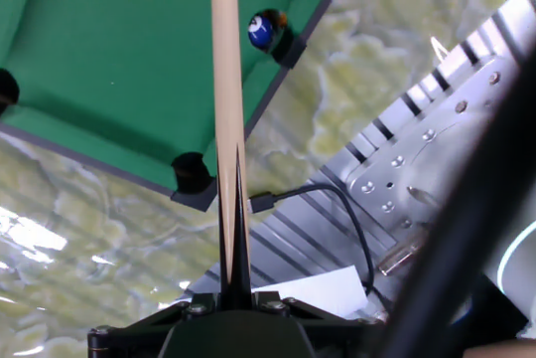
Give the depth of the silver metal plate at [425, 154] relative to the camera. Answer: Approx. 0.539 m
